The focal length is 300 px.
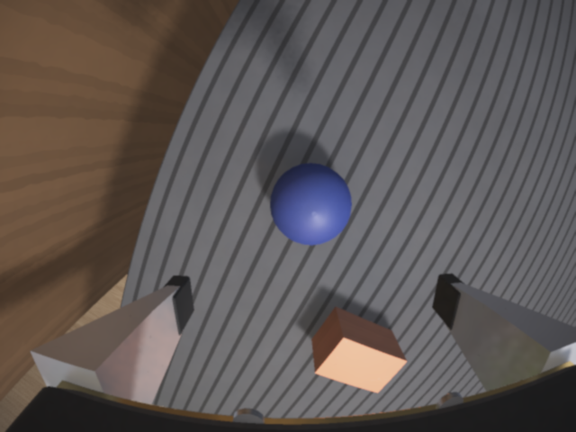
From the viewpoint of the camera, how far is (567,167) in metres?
0.25

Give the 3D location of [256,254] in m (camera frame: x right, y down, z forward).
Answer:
(-0.030, 0.035, 0.273)

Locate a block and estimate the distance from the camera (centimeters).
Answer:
[356,351], 24.1 centimeters

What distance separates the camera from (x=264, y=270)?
0.28 m

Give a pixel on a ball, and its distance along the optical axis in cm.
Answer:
[310,203], 19.8 cm

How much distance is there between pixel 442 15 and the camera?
21.4 centimetres

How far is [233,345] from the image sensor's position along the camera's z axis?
0.986 feet

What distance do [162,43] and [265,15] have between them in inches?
18.99

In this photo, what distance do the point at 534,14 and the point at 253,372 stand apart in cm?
53.4

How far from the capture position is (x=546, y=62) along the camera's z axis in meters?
0.22

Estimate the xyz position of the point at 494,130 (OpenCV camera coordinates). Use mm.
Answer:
(207, -85, 241)

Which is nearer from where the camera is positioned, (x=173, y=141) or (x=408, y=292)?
(x=173, y=141)

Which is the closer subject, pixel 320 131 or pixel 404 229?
pixel 320 131

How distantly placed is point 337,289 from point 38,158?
19.07 inches

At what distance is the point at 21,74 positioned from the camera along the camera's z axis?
0.803ft

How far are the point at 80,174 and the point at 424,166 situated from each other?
60.2 cm

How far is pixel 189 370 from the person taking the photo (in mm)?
312

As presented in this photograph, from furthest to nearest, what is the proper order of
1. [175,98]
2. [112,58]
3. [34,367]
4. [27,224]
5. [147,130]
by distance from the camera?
[34,367] → [175,98] → [147,130] → [112,58] → [27,224]

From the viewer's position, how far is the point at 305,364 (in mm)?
307
